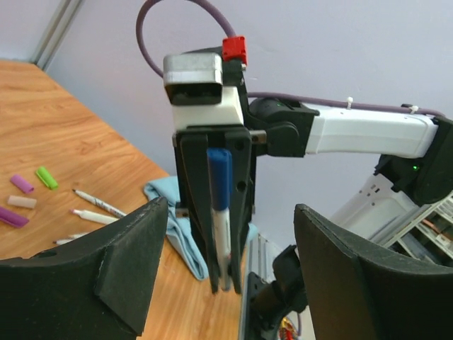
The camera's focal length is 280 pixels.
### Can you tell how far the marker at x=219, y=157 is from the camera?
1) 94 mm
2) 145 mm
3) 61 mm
2

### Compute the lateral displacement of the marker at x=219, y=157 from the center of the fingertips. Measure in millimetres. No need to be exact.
Left: 5 mm

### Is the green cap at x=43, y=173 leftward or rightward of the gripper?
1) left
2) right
1

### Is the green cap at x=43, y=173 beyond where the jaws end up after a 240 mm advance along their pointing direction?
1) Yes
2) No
2

